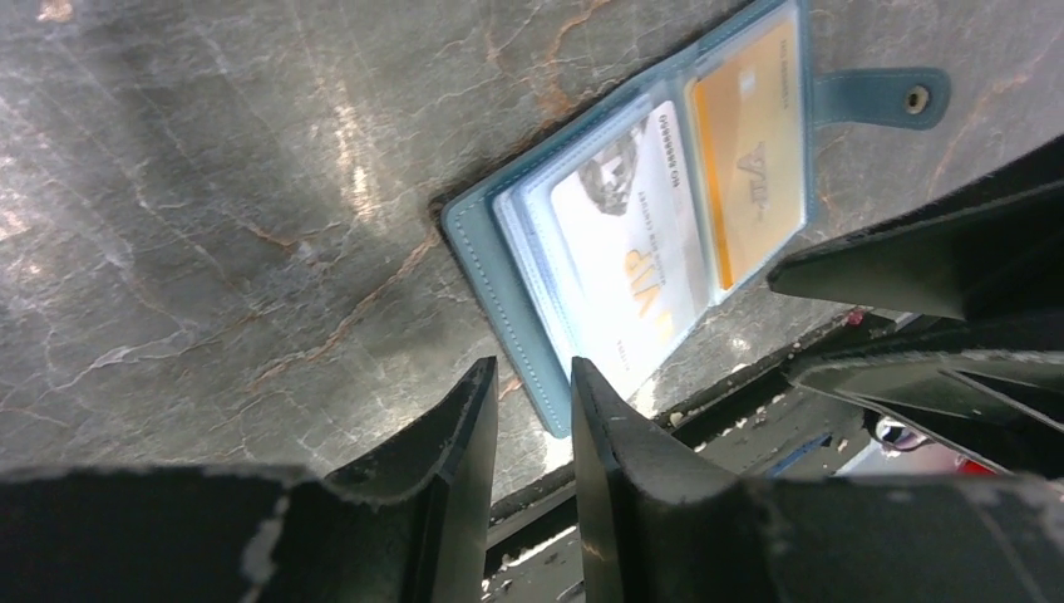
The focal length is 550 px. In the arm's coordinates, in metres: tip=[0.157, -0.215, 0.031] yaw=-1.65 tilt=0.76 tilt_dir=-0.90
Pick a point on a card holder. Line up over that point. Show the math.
Card holder: pixel (503, 226)
Where the gripper would land: (491, 340)
Error right in the picture ≈ -0.001 m
Error up in the picture ≈ 0.038 m
Picture right, in the arm's axes = (cos(yaw), sin(yaw)) = (cos(-1.65), sin(-1.65)) = (-0.079, -0.997)
Picture up, in the arm's axes = (-sin(yaw), cos(yaw)) = (0.997, -0.079)
Move = error right × picture right + error up × picture up = -0.001 × (-0.079, -0.997) + 0.038 × (0.997, -0.079) = (0.038, -0.002) m
New position = tip + move = (0.157, -0.215) + (0.038, -0.002) = (0.195, -0.217) m
Length of the move = √(0.038² + (-0.002)²) = 0.038 m
Already lined up (within 0.02 m)? 0.038 ≥ 0.02, so no
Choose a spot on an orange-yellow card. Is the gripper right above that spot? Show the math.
Orange-yellow card: pixel (744, 99)
Where the gripper would land: (491, 340)
Error right in the picture ≈ 0.098 m
Error up in the picture ≈ 0.068 m
Picture right, in the arm's axes = (cos(yaw), sin(yaw)) = (cos(-1.65), sin(-1.65)) = (-0.079, -0.997)
Picture up, in the arm's axes = (-sin(yaw), cos(yaw)) = (0.997, -0.079)
Move = error right × picture right + error up × picture up = 0.098 × (-0.079, -0.997) + 0.068 × (0.997, -0.079) = (0.060, -0.103) m
New position = tip + move = (0.157, -0.215) + (0.060, -0.103) = (0.217, -0.318) m
Length of the move = √(0.060² + (-0.103)²) = 0.119 m
Lined up (within 0.02 m)? 0.119 ≥ 0.02, so no
